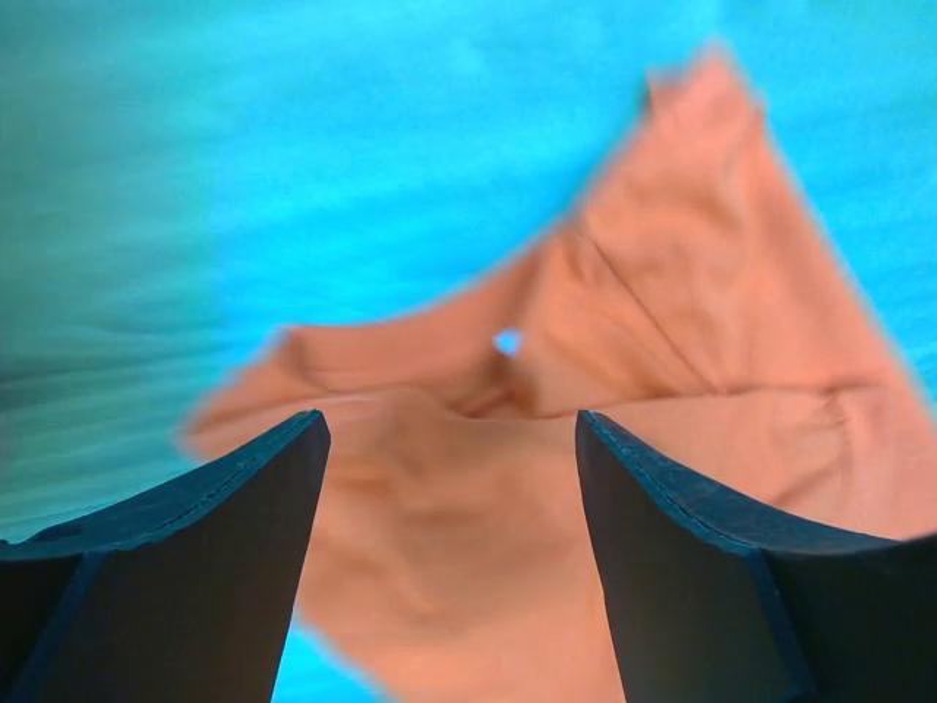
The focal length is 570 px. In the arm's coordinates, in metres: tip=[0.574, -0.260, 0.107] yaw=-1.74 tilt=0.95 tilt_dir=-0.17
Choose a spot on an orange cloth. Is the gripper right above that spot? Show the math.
Orange cloth: pixel (684, 308)
Where the gripper would land: (458, 412)
Error right in the picture: about 0.088 m
Error up in the picture: about 0.040 m
Picture right, in the arm's axes = (cos(yaw), sin(yaw)) = (cos(-1.74), sin(-1.74)) = (-0.168, -0.986)
Picture up, in the arm's axes = (-sin(yaw), cos(yaw)) = (0.986, -0.168)
Move = error right * picture right + error up * picture up = 0.088 * (-0.168, -0.986) + 0.040 * (0.986, -0.168) = (0.025, -0.093) m
Goal = tip + move = (0.574, -0.260) + (0.025, -0.093) = (0.599, -0.353) m
Length of the move = sqrt(0.025^2 + (-0.093)^2) = 0.096 m
Lined up (within 0.02 m)? 0.096 >= 0.02, so no
